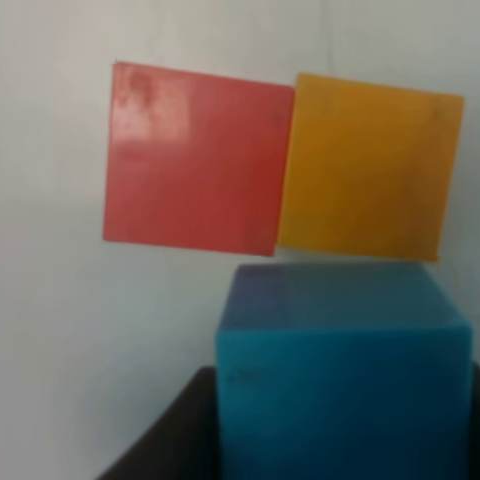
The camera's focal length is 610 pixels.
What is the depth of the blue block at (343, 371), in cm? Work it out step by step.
Actual size ≈ 4.6 cm
Endpoints: (218, 371), (470, 371)
Apparent size = 470 − 218 = 252 px
Depth = focal length × actual size ÷ apparent size = 610 × 4.6 ÷ 252 = 11.1 cm
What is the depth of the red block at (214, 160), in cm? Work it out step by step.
Actual size ≈ 4.0 cm
Endpoints: (109, 151), (284, 167)
Apparent size = √((284 − 109)² + (167 − 151)²) = 176 px
Depth = focal length × actual size ÷ apparent size = 610 × 4.0 ÷ 176 = 13.9 cm
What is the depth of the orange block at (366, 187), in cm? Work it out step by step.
Actual size ≈ 4.0 cm
Endpoints: (357, 254), (381, 86)
Apparent size = √((381 − 357)² + (254 − 86)²) = 170 px
Depth = focal length × actual size ÷ apparent size = 610 × 4.0 ÷ 170 = 14.4 cm
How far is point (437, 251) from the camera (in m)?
0.149
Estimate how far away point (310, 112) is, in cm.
14.0
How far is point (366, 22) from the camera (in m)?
0.177
